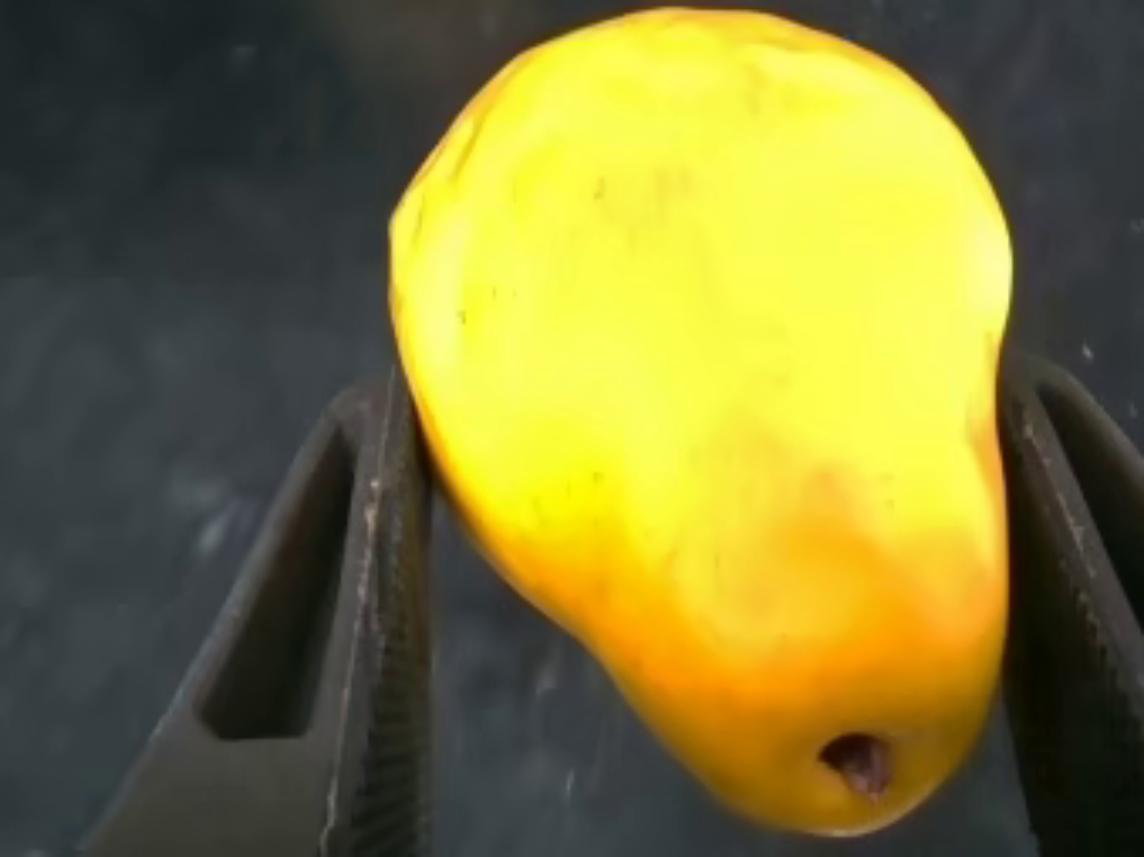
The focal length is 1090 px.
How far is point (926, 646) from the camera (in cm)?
8.0
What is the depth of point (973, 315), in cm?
9.5
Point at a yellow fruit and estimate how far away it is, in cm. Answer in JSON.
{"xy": [703, 264], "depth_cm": 8.9}
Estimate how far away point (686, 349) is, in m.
0.086
